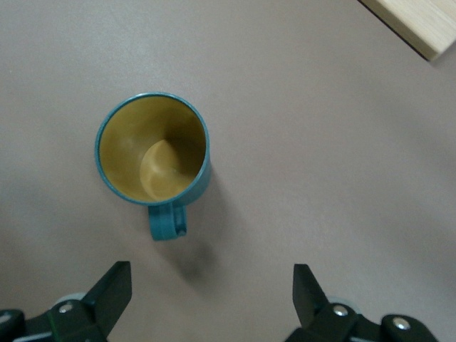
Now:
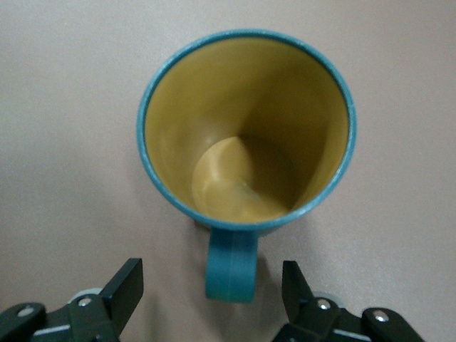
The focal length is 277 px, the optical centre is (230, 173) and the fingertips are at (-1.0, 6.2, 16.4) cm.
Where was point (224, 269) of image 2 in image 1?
[158, 225]
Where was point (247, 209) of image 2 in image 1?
[179, 186]
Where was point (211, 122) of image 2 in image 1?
[141, 138]
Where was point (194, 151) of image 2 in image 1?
[136, 157]
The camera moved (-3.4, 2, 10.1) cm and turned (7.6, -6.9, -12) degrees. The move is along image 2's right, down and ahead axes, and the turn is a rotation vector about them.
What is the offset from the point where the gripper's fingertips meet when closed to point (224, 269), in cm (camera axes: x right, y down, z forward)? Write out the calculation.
Match in image 1: (158, 225)
Lens distortion: small
Without the rotation = (158, 225) rotated by (-7.6, 6.9, 12) degrees = (178, 249)
Parallax in x = 178 - 224 = -46 px
Pixels from centre = 178 - 230 = -52 px
Depth = (focal length * move right - pixels from centre * move ahead) / parallax = (277 * (-3.4) - (-52) * 10.1) / (-46) = (-941.8 - (-525.2)) / (-46) = -416.6 / (-46) = 9.1 cm
Right of the camera = (x - centre x) * depth / focal length = (224 - 230) * 9.1 / 277 = -0.2 cm
Down from the camera = (y - centre y) * depth / focal length = (269 - 173) * 9.1 / 277 = 3.2 cm
From the fingertips = (right, down, depth) - fingertips = (-0.2, 3.2, 9.1) - (-1.0, 6.2, 16.4) = (0.8, -3.0, -7.3) cm
Is that point where the fingertips would close? no
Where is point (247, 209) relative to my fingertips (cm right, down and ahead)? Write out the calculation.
Match in image 1: (179, 186)
Lens distortion: small
Without the rotation = (179, 186) rotated by (-7.6, 6.9, 12) degrees = (207, 215)
Parallax in x = 207 - 247 = -40 px
Pixels from centre = 207 - 230 = -23 px
Depth = (focal length * move right - pixels from centre * move ahead) / parallax = (277 * (-3.4) - (-23) * 10.1) / (-40) = (-941.8 - (-232.3)) / (-40) = -709.5 / (-40) = 17.7 cm
Right of the camera = (x - centre x) * depth / focal length = (247 - 230) * 17.7 / 277 = 1.1 cm
Down from the camera = (y - centre y) * depth / focal length = (209 - 173) * 17.7 / 277 = 2.3 cm
From the fingertips = (right, down, depth) - fingertips = (1.1, 2.3, 17.7) - (-1.0, 6.2, 16.4) = (2.1, -3.9, 1.3) cm
Is that point where the fingertips would close? no
